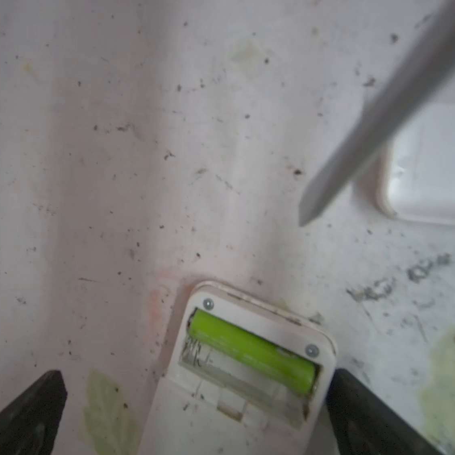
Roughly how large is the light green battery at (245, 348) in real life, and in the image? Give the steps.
True size ≈ 4.5 cm
Edge pixels: (191, 321), (313, 382)
Size in the image = √((313 − 191)² + (382 − 321)²) = 136 px
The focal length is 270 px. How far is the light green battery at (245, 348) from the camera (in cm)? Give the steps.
Depth = focal length × true size ÷ size in the image = 270 × 4.5 ÷ 136 = 8.9 cm
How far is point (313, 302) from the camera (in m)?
0.10
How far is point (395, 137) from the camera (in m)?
0.09
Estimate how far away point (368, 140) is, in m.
0.09
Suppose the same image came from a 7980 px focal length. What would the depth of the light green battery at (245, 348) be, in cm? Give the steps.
Depth = focal length × true size ÷ size in the image = 7980 × 4.5 ÷ 136 = 264.0 cm
